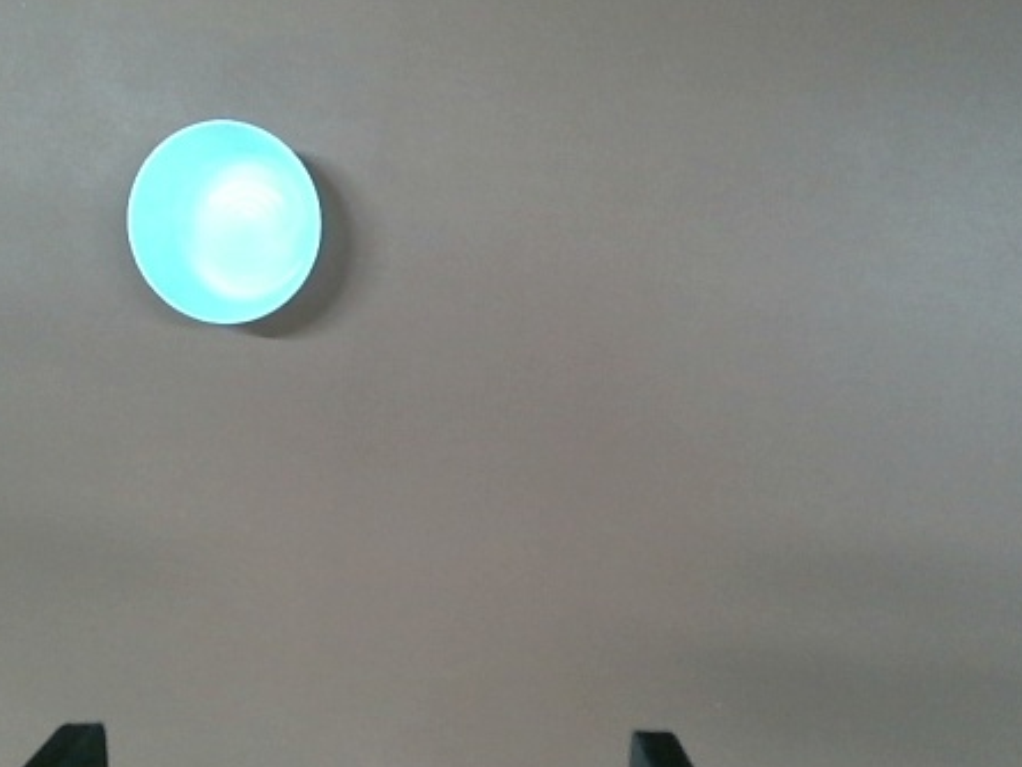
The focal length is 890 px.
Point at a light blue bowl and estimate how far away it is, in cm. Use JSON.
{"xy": [226, 221], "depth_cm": 57.1}
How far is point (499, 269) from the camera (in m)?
0.565
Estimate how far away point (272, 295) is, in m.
0.566
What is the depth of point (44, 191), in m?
0.585
